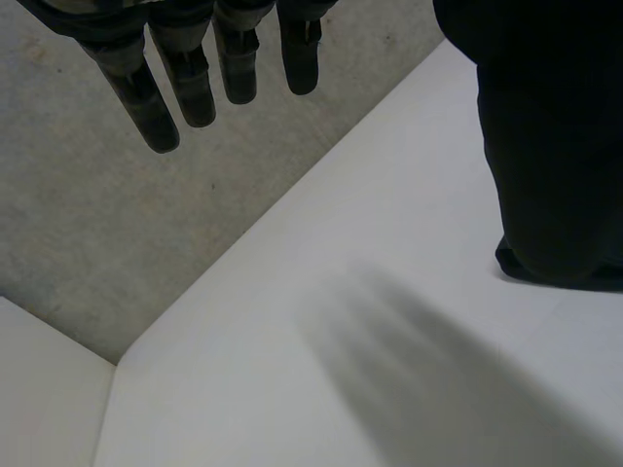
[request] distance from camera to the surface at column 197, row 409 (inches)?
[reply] ~16.8 in
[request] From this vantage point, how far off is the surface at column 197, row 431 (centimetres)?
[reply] ~39.8 cm
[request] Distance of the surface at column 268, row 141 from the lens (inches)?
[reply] ~27.0 in
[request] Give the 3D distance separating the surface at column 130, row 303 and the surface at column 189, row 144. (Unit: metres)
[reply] ~0.303 m
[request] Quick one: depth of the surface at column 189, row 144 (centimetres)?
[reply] ~64.3 cm
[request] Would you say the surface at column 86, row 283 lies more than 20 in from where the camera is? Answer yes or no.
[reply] Yes
